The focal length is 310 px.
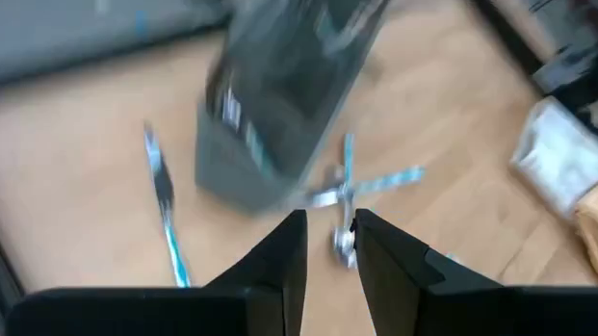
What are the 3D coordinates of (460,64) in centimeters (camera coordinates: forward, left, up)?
(59.4, -30.9, 19.7)

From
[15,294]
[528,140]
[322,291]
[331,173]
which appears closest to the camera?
[15,294]

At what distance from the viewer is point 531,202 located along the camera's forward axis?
1.750 feet

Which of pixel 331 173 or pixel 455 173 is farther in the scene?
pixel 455 173

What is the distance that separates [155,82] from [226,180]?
0.479 feet

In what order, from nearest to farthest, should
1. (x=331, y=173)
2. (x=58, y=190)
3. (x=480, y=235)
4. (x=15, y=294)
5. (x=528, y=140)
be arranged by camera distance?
(x=15, y=294) → (x=58, y=190) → (x=331, y=173) → (x=480, y=235) → (x=528, y=140)

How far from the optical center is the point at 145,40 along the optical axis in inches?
14.44

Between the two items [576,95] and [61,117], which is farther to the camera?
[576,95]

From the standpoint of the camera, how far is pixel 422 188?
45.6 cm

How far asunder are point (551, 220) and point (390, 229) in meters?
0.612

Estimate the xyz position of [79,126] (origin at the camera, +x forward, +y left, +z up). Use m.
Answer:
(0.314, 0.222, 0.042)

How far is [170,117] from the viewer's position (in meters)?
0.353

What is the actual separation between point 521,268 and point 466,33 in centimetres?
46.2

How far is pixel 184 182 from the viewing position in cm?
33.4

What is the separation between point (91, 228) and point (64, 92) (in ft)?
0.479

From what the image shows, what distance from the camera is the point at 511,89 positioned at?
24.75 inches

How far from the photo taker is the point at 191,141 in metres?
0.352

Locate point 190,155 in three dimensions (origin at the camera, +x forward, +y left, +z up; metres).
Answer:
(0.346, 0.120, 0.014)

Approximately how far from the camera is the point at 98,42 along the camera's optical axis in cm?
34.8

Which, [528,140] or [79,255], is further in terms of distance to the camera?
[528,140]

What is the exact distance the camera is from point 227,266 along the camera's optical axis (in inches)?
12.66

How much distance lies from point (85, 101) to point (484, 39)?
72.5cm

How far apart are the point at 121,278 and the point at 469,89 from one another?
2.020ft
